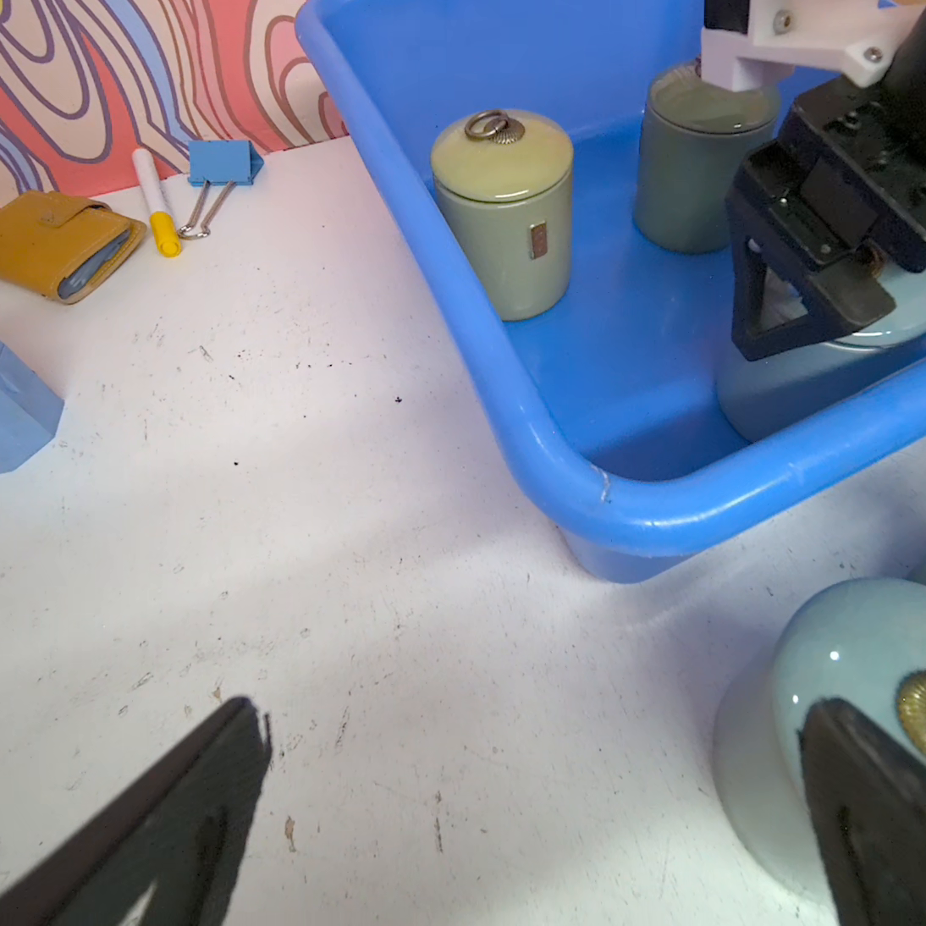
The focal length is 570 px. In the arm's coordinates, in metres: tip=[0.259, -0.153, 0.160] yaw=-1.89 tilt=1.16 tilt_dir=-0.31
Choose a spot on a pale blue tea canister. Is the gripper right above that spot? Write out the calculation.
Pale blue tea canister: at (797, 386)
Going straight down, the gripper lands at: (542, 830)
Offset right in the image ≈ 0.115 m
Offset up in the image ≈ 0.141 m
Image right, in the arm's axes = (cos(yaw), sin(yaw)) = (cos(-1.89), sin(-1.89)) = (-0.314, -0.949)
Image up, in the arm's axes = (-sin(yaw), cos(yaw)) = (0.949, -0.314)
Move = offset right · image right + offset up · image up = 0.115 · (-0.314, -0.949) + 0.141 · (0.949, -0.314) = (0.098, -0.153) m
New position = tip + move = (0.259, -0.153) + (0.098, -0.153) = (0.357, -0.306) m
Distance to move = √(0.098² + (-0.153)²) = 0.182 m
Lined up (within 0.02 m)? 0.182 ≥ 0.02, so no
